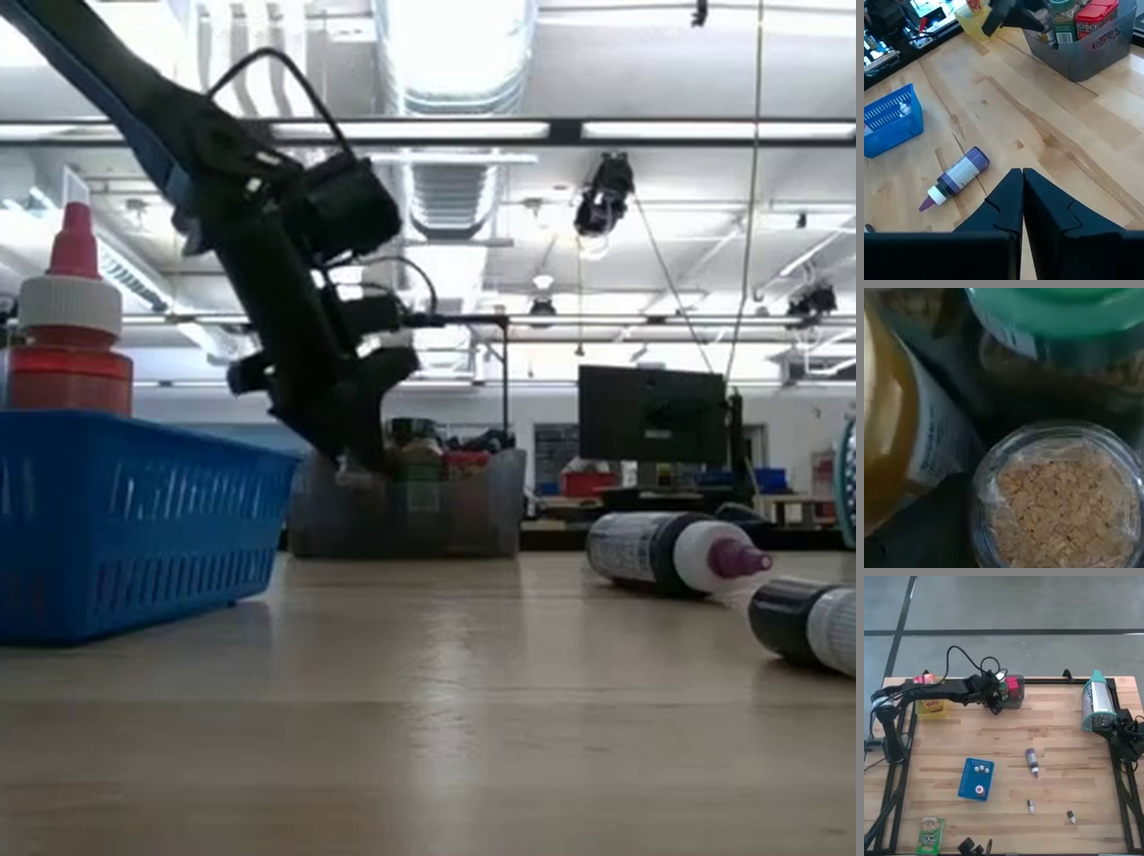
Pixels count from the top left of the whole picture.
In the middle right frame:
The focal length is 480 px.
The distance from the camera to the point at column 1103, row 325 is 78 mm.
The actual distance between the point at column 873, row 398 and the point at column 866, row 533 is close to 29 mm.
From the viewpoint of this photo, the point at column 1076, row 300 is 80 mm away.
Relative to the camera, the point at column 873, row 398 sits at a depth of 79 mm.
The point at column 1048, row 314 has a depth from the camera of 80 mm.
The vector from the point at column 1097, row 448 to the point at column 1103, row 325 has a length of 27 mm.
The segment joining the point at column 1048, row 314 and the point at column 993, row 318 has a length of 10 mm.
